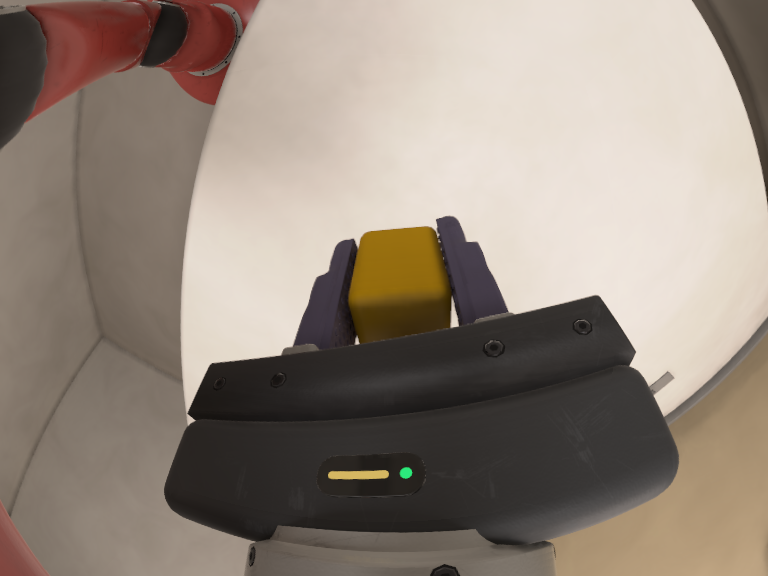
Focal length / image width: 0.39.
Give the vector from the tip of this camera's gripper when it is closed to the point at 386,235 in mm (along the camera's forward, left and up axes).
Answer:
(-14, 7, 2)

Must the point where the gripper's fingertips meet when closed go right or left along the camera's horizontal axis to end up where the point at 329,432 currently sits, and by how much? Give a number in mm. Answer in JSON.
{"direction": "left", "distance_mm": 18}

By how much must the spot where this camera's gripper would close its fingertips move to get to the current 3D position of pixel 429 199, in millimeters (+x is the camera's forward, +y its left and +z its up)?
(157, -41, 73)

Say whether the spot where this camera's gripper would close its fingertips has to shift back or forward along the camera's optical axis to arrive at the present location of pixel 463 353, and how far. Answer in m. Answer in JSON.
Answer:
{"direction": "back", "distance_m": 0.092}

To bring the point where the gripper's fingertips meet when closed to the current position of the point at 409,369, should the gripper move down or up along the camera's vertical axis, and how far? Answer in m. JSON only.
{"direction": "down", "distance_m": 0.039}

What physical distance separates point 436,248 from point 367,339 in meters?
0.047

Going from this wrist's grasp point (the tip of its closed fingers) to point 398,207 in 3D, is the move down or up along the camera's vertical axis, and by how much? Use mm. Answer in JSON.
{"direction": "up", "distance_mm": 65}

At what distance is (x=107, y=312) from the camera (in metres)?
1.539

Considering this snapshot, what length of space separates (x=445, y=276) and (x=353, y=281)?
0.114 feet

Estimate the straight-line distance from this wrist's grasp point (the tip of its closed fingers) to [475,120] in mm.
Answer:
194

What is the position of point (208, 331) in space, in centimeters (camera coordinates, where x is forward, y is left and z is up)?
(45.3, 30.6, -7.6)

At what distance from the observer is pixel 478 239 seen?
33.5cm

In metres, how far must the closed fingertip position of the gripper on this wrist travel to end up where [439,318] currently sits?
0.057

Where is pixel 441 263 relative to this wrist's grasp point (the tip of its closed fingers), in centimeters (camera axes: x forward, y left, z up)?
(-3.6, -1.5, -1.3)

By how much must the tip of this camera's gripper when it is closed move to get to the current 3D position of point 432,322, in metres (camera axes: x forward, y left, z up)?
(-0.043, -0.010, -0.035)

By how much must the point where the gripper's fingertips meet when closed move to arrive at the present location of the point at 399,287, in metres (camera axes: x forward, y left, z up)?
(-0.047, 0.002, -0.022)

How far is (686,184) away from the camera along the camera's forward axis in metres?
0.251

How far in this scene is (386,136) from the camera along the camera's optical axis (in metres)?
0.269

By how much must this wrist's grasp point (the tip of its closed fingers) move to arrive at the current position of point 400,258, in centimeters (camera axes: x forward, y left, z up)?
(-3.2, 0.1, -1.0)

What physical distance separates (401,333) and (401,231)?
0.168 feet
